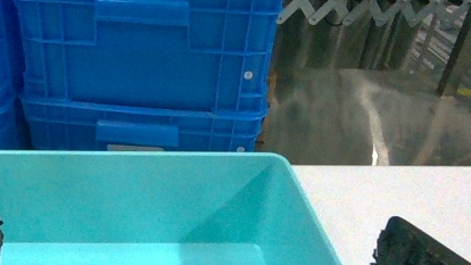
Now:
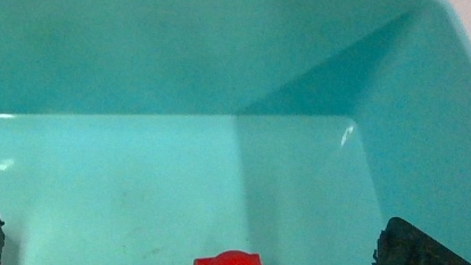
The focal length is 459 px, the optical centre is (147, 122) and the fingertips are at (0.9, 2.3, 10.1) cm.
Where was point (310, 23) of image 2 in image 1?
[215, 174]
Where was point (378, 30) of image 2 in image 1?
[253, 179]
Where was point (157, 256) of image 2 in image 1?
out of view
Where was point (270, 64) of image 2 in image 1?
[196, 203]
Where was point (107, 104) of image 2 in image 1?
[91, 232]
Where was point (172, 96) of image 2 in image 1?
[135, 226]
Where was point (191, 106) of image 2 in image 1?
[149, 234]
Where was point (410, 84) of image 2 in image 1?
[278, 219]
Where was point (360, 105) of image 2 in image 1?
[258, 234]
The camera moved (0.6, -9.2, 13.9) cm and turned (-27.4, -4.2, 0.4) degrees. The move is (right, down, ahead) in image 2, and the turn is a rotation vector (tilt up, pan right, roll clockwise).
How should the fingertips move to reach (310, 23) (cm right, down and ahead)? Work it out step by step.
In image 1: (215, 174)
Lens distortion: small
Without the rotation = (215, 174) rotated by (27.4, 4.2, -0.4) degrees = (256, -55)
Disparity in y = -55 - 23 = -78 px
Pixels from centre = -55 - 122 = -177 px
Depth = (focal length * move down - pixels from centre * move ahead) / disparity = (459 * (-9.2) - (-177) * 13.9) / (-78) = (-4222.8 - (-2460.3)) / (-78) = -1762.5 / (-78) = 22.6 cm
Right of the camera = (x - centre x) * depth / focal length = (310 - 147) * 22.6 / 459 = 8.0 cm
Down from the camera = (y - centre y) * depth / focal length = (23 - 122) * 22.6 / 459 = -4.9 cm
Offset = (right, down, depth) - fingertips = (8.0, -4.9, 22.6) - (0.9, 2.3, 10.1) = (7.1, -7.2, 12.5) cm
Would closing now pinch that exact spot? no
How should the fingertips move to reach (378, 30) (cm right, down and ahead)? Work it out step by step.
In image 1: (253, 179)
Lens distortion: small
Without the rotation = (253, 179) rotated by (27.4, 4.2, -0.4) degrees = (297, -50)
Disparity in x = 297 - 378 = -81 px
Pixels from centre = 297 - 147 = 150 px
Depth = (focal length * move right - pixels from centre * move ahead) / disparity = (459 * 0.6 - 150 * 13.9) / (-81) = (275.4 - 2085) / (-81) = -1809.6 / (-81) = 22.3 cm
Right of the camera = (x - centre x) * depth / focal length = (378 - 147) * 22.3 / 459 = 11.2 cm
Down from the camera = (y - centre y) * depth / focal length = (30 - 122) * 22.3 / 459 = -4.5 cm
Offset = (right, down, depth) - fingertips = (11.2, -4.5, 22.3) - (0.9, 2.3, 10.1) = (10.3, -6.8, 12.2) cm
Would closing now pinch that exact spot? no
